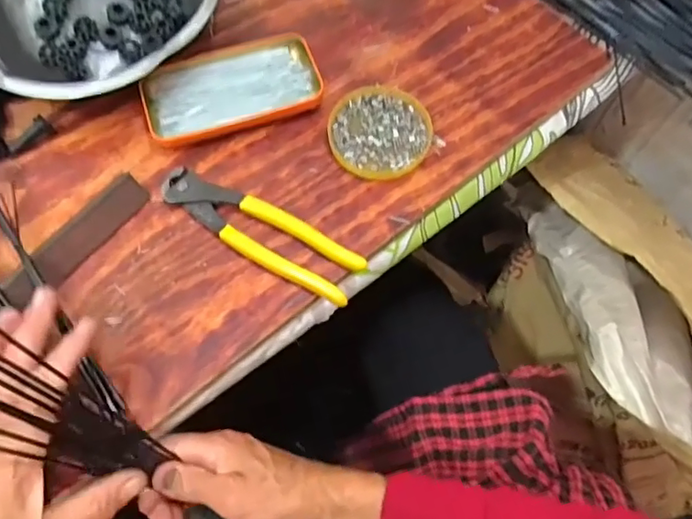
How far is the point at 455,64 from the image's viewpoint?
511 millimetres

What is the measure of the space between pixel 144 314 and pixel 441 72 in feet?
1.058

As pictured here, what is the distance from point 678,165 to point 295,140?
2.090ft

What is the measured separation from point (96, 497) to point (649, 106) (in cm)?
84.5

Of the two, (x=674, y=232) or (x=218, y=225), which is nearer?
(x=218, y=225)

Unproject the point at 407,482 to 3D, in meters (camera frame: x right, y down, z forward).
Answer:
(0.042, 0.153, 0.391)

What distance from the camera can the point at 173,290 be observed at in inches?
16.38

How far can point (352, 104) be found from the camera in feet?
1.578

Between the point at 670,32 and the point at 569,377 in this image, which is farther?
the point at 569,377

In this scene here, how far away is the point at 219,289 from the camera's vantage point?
0.417 metres

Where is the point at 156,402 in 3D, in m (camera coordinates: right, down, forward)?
(-0.128, 0.096, 0.384)

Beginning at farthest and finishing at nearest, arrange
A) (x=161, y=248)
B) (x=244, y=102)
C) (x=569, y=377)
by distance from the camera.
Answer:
(x=569, y=377) → (x=244, y=102) → (x=161, y=248)

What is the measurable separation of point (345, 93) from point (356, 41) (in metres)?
0.060

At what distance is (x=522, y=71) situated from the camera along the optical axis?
50.8cm

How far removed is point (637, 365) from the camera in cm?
57.7

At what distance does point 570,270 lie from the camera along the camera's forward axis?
0.667 m

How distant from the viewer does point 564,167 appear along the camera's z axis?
73.4 cm

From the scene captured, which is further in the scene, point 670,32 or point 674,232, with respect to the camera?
point 674,232

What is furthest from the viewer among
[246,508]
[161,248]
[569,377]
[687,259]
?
[569,377]

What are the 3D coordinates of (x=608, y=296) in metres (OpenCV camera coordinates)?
(0.287, 0.041, 0.627)

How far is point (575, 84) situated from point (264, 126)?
281 millimetres

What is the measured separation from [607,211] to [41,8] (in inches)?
24.60

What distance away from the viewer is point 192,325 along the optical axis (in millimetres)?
403
